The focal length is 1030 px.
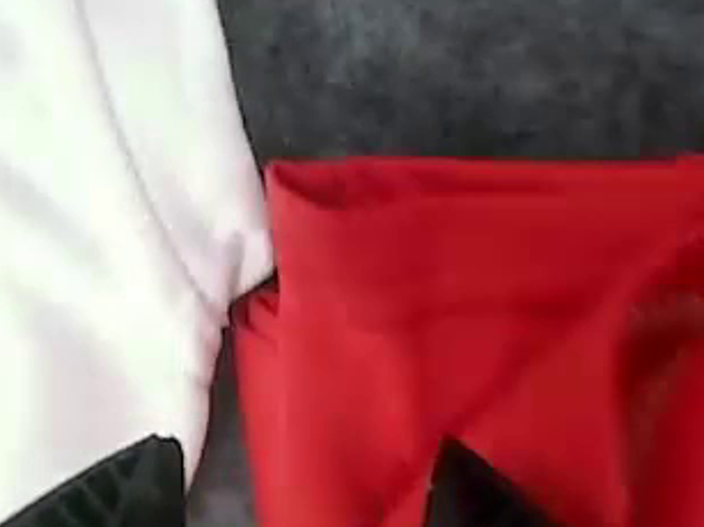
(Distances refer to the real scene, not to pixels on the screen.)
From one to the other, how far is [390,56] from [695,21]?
0.047m

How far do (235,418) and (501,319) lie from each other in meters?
0.058

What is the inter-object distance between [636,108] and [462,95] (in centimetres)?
2.8

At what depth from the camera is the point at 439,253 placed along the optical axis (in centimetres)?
14.4

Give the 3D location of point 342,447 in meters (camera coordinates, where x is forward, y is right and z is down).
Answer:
(0.147, -0.001, 0.026)

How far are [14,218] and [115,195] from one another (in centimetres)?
1.8

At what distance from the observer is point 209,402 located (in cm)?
17.7

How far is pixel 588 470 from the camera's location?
143mm

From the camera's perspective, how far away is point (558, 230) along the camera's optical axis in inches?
5.65

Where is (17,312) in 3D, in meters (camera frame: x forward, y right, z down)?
(0.170, -0.056, 0.008)

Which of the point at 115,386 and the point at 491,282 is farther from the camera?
the point at 115,386

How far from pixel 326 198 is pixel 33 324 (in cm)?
6.1

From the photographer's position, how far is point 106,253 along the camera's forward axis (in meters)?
0.169

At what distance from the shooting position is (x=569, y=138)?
0.567 feet

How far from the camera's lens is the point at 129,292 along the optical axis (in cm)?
17.1

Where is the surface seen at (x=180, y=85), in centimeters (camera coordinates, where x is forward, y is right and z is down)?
(16.2, -2.7, -2.8)

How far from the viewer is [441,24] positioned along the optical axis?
0.541 feet

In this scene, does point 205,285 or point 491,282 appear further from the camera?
point 205,285

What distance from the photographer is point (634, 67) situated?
17.0cm
